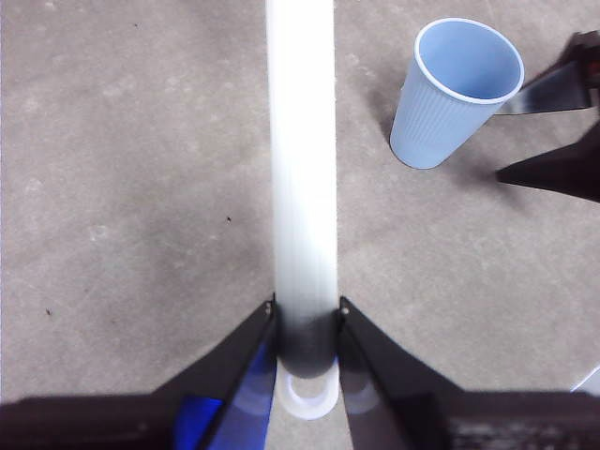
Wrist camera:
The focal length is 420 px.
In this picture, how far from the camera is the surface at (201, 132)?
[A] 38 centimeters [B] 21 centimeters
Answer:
A
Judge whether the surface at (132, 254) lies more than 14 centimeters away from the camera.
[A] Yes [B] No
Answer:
A
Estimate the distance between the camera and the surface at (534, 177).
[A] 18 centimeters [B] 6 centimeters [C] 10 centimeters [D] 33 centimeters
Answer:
D
